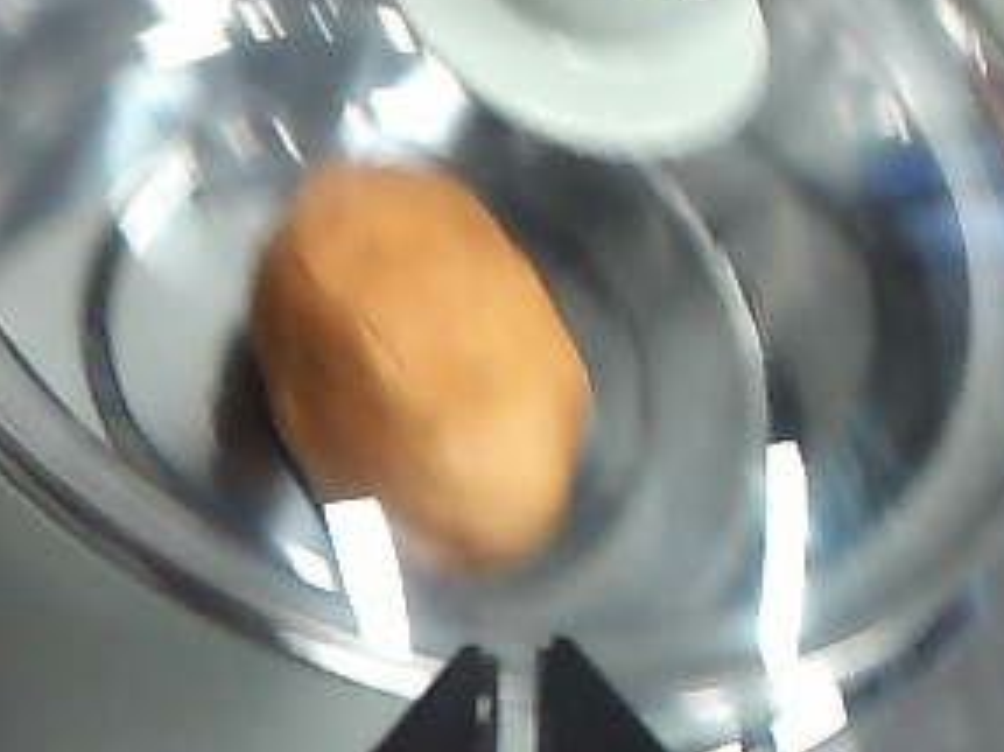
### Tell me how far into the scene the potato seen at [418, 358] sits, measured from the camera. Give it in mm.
Close to 302 millimetres.

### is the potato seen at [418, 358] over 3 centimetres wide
yep

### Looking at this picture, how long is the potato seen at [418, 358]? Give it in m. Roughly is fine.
My estimate is 0.09 metres.

